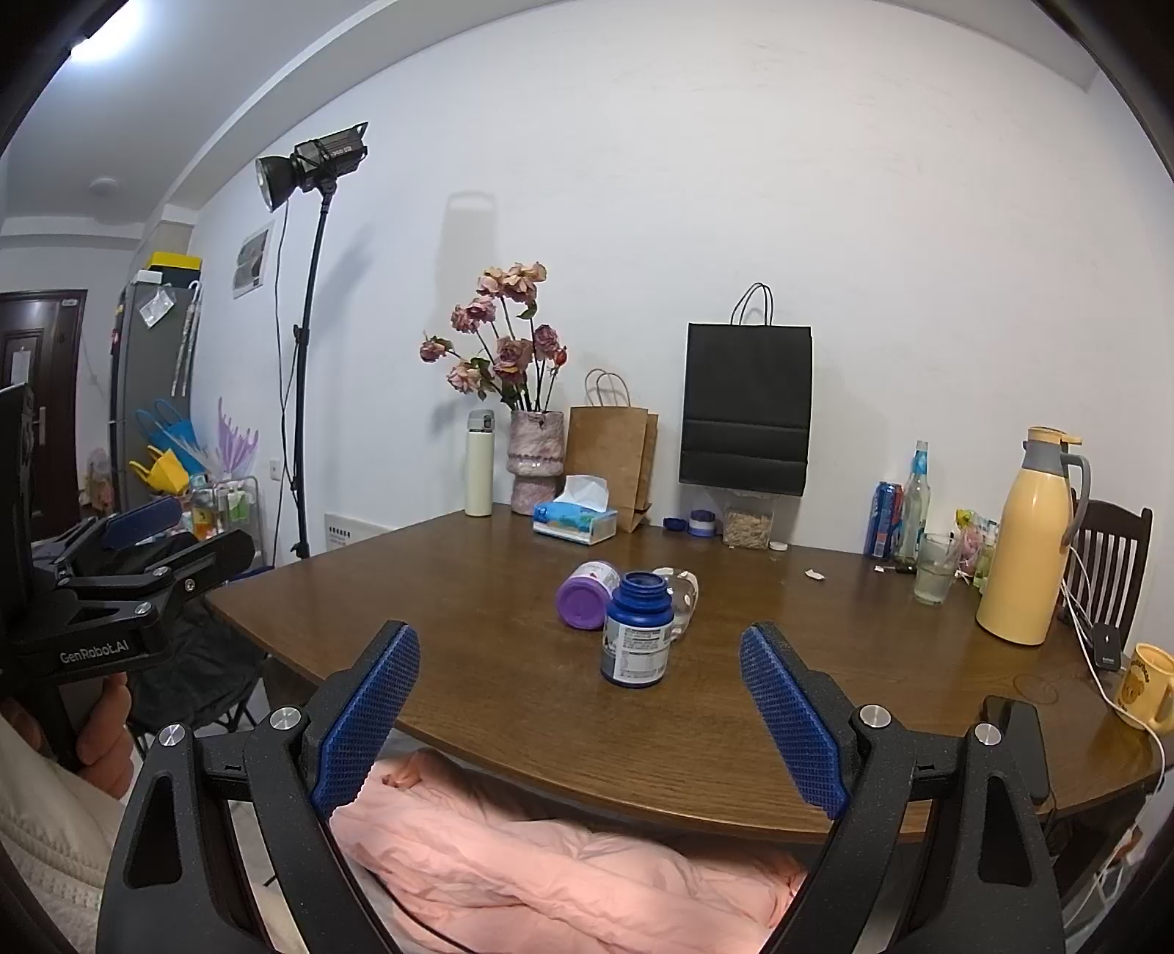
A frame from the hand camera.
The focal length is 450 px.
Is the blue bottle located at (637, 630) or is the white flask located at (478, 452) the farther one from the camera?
the white flask

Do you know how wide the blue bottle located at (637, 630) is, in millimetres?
59 millimetres

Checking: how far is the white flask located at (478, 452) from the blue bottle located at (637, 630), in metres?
0.692 metres

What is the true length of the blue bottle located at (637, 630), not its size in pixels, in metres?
0.107 metres

